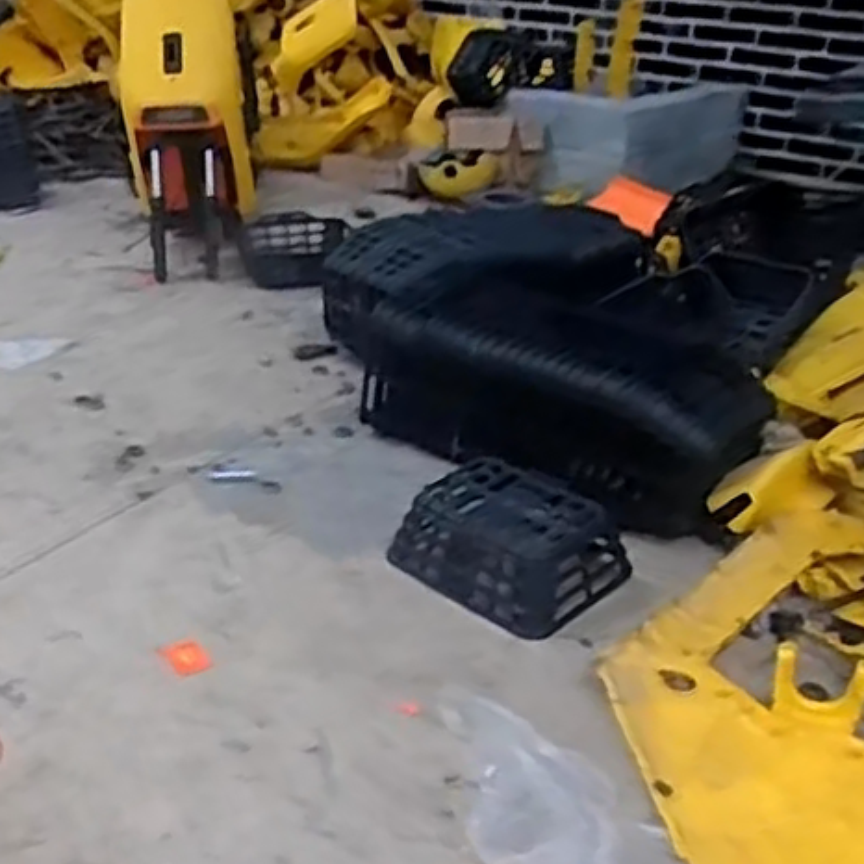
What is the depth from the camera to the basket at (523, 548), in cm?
166.3
